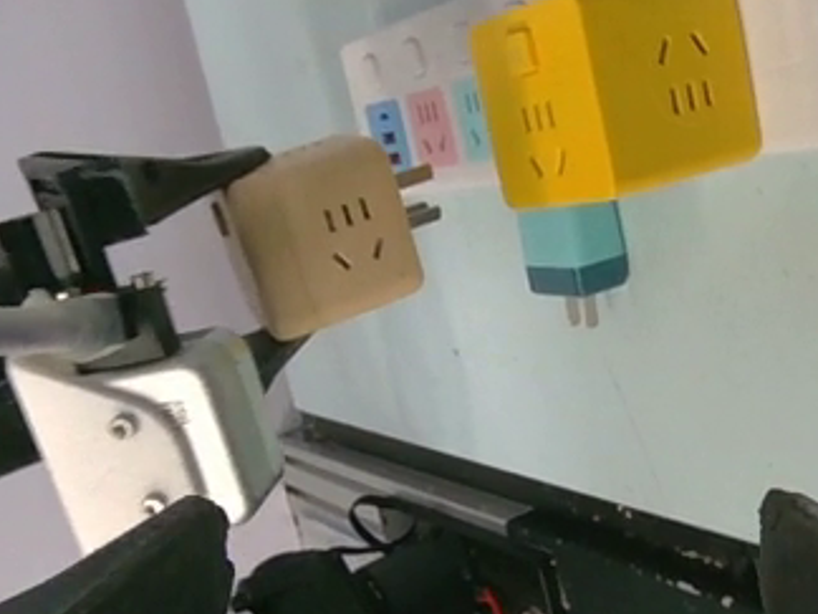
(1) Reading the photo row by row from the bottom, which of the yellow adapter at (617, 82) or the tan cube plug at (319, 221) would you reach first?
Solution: the tan cube plug
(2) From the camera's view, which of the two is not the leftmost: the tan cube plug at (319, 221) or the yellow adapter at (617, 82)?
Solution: the yellow adapter
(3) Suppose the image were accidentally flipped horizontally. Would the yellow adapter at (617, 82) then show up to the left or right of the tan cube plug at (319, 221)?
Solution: left
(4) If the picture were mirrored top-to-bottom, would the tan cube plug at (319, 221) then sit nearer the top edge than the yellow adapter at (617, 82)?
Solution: yes
